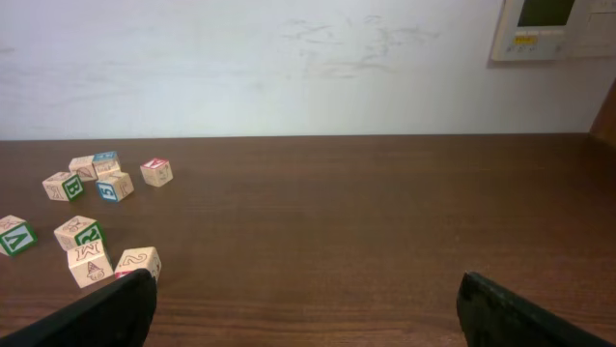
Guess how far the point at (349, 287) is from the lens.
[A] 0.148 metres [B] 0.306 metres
[B] 0.306 metres
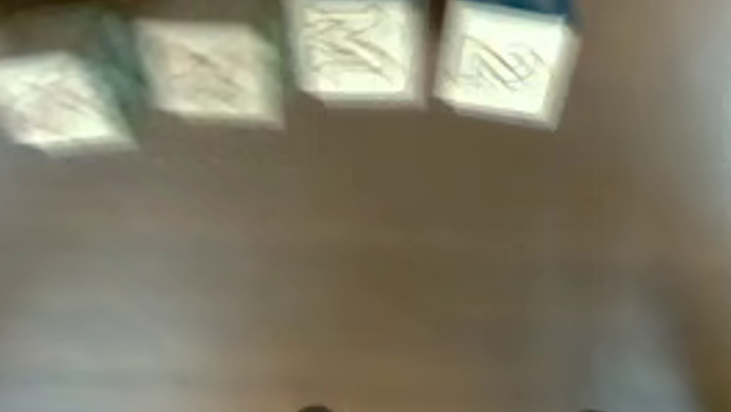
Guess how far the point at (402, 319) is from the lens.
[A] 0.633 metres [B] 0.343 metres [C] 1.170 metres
[B] 0.343 metres
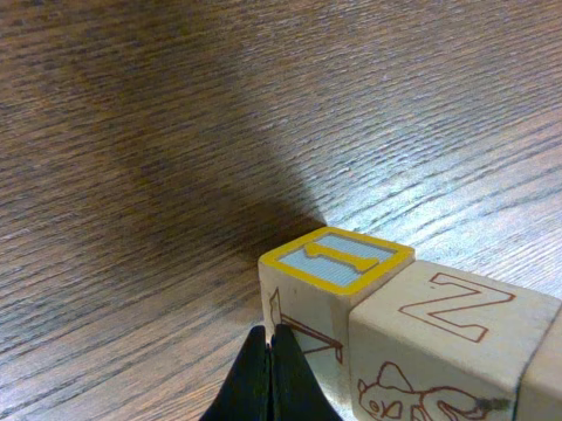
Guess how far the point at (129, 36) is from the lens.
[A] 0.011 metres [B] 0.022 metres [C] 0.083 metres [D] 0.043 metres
[C] 0.083 metres
